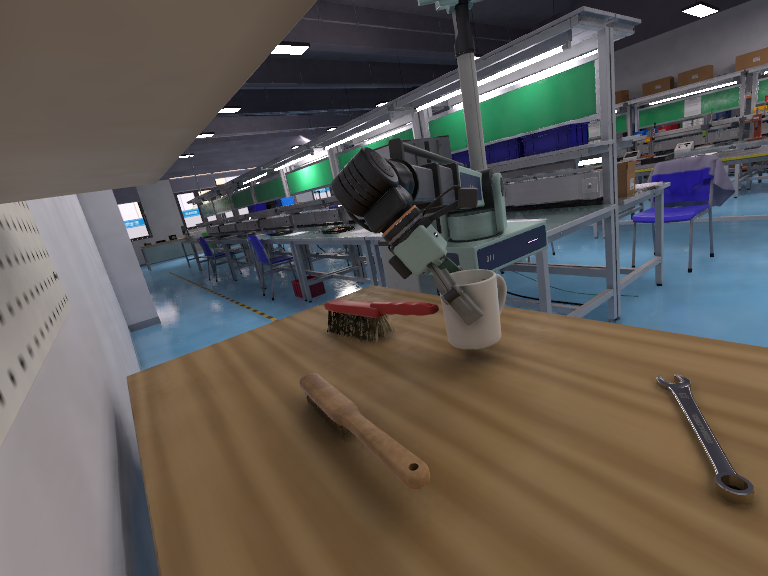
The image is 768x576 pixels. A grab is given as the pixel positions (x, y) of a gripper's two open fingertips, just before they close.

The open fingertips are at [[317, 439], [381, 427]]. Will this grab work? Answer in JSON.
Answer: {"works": true}

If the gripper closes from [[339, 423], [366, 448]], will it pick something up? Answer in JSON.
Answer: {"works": false, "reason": "too_narrow"}

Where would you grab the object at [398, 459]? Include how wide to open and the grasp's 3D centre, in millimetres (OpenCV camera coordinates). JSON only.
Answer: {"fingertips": [[325, 446], [377, 423]], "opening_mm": 62, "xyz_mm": [-35, 163, 414]}

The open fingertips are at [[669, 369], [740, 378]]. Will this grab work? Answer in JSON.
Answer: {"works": false, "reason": "misses"}

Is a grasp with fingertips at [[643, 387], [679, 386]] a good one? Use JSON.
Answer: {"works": false, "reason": "finger_hits_object"}

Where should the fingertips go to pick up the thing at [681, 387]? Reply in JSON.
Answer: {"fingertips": [[659, 427], [743, 432]]}

